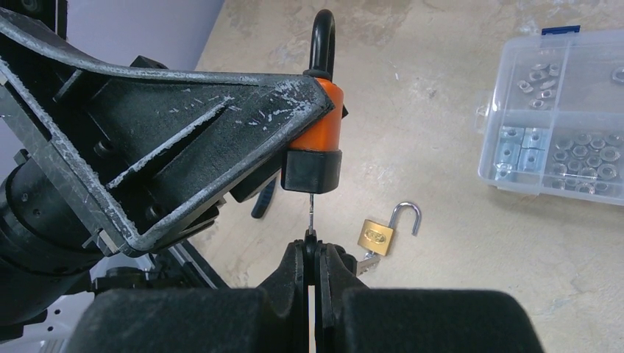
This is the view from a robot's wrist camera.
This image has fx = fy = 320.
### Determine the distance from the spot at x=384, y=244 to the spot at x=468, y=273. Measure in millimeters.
Just about 88mm.

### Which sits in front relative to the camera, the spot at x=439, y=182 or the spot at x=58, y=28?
The spot at x=58, y=28.

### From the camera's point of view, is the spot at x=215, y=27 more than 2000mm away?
no

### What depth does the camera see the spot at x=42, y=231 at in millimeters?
It's 139mm away.

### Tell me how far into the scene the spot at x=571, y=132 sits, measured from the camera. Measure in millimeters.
Roughly 257mm.

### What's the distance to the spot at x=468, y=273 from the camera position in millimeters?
About 315mm.

